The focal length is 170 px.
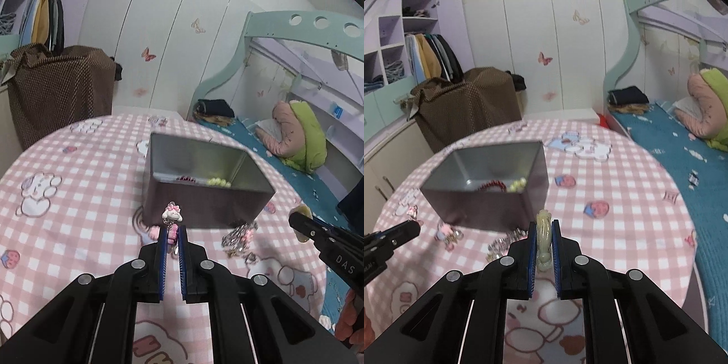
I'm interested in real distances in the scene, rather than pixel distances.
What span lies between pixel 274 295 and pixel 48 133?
990 mm

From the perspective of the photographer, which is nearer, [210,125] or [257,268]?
[257,268]

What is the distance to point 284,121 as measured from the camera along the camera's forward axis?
4.160 ft

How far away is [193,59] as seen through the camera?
1.26 m

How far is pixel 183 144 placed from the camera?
22.9 cm

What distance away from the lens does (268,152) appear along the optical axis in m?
1.32

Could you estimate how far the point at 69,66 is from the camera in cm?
50.2

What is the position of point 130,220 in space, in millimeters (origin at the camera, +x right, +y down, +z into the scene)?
(-58, 42, 185)

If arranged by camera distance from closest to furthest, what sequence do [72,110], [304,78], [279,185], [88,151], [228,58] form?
1. [88,151]
2. [279,185]
3. [72,110]
4. [228,58]
5. [304,78]

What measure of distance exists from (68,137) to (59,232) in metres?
0.21

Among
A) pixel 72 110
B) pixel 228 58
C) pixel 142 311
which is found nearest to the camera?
pixel 142 311

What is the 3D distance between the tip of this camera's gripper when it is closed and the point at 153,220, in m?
0.05

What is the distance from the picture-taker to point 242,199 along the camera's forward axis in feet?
0.58

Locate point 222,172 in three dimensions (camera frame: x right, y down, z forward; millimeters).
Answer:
(64, -16, 269)

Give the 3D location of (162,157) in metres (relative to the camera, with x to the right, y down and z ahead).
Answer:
(-0.027, -0.034, 0.239)

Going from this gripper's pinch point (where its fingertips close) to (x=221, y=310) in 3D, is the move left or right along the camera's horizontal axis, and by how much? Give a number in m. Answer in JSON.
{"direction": "right", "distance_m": 0.020}

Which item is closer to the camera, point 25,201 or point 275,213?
point 25,201

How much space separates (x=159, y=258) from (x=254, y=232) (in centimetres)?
18.2

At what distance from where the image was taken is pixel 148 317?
0.11 meters

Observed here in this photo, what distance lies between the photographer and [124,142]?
306 mm

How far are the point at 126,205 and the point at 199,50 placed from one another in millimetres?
1587

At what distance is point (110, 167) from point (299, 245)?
1.051 feet

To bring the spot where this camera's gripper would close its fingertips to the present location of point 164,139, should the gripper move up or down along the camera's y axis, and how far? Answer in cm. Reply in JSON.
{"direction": "up", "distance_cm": 9.4}

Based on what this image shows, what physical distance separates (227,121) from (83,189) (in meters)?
1.49

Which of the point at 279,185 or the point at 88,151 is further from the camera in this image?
the point at 279,185

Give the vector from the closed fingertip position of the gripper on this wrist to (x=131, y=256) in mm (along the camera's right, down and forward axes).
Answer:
(-43, 33, 23)

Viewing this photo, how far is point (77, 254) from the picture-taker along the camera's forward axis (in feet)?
0.44
